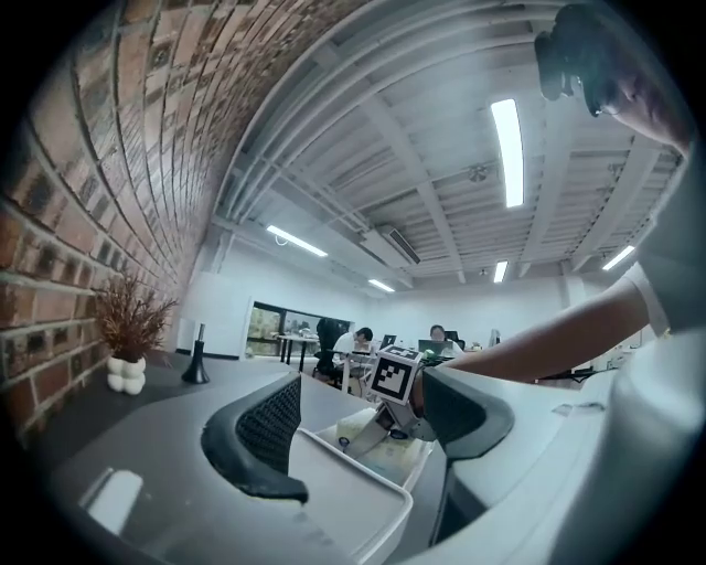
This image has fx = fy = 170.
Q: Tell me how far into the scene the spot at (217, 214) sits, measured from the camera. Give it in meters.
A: 2.39
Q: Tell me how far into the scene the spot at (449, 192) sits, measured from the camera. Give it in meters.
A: 2.08
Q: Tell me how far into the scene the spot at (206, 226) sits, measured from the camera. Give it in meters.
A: 2.23
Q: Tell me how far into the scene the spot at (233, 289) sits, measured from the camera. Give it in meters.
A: 0.51
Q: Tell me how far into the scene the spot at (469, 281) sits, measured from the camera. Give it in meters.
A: 4.08
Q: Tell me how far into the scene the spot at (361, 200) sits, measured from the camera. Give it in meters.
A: 2.54
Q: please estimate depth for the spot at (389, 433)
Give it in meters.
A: 0.20
